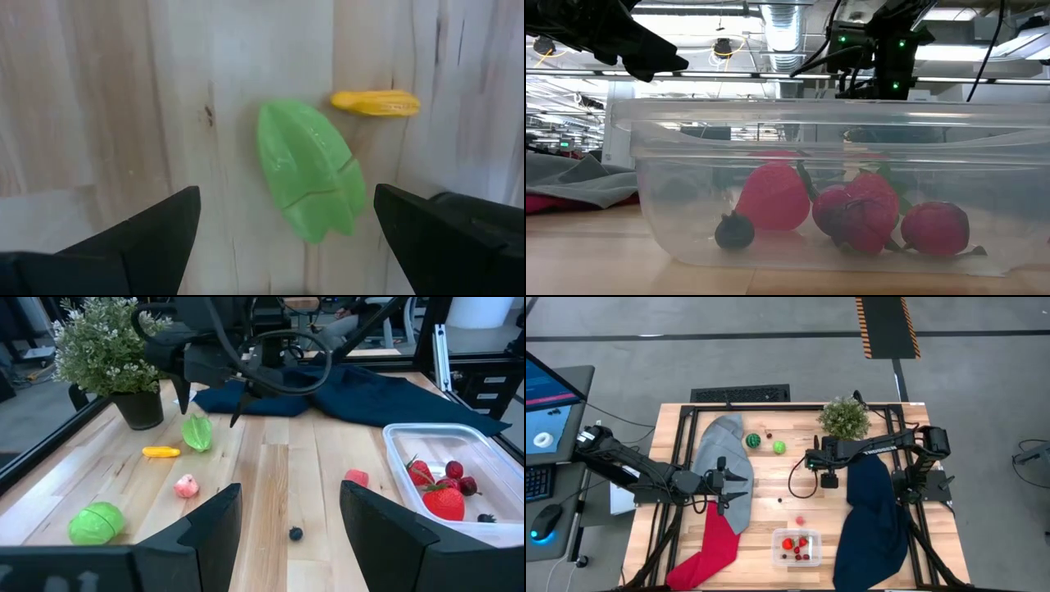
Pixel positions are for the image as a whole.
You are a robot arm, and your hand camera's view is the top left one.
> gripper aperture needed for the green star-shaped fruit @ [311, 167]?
About 4.6 cm.
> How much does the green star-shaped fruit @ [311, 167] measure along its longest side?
About 7.0 cm.
